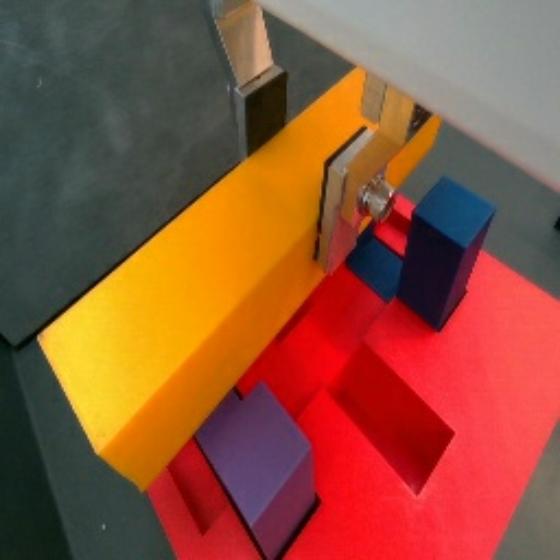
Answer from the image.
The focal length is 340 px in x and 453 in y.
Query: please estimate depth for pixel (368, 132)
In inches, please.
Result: 4.4
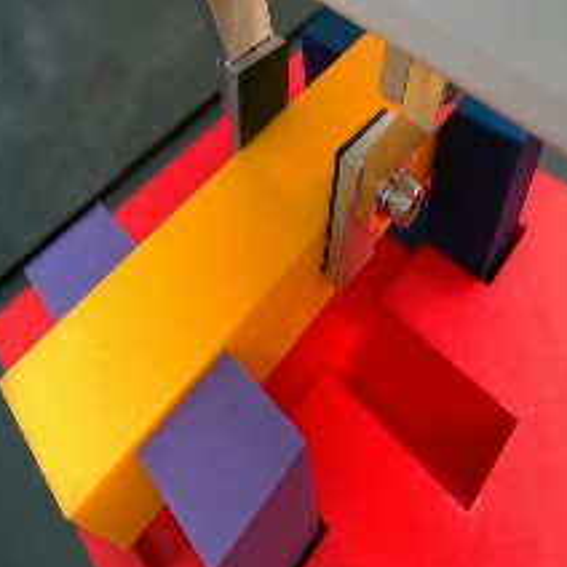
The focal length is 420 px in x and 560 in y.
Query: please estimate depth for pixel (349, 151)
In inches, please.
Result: 4.3
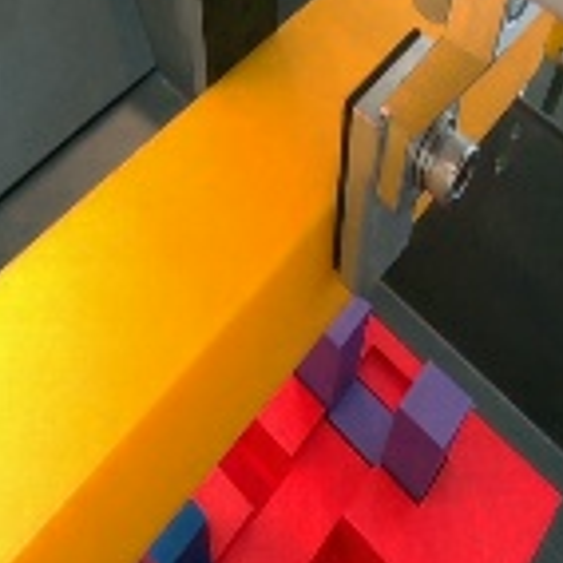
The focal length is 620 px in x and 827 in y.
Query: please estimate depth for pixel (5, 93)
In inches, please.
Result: 20.6
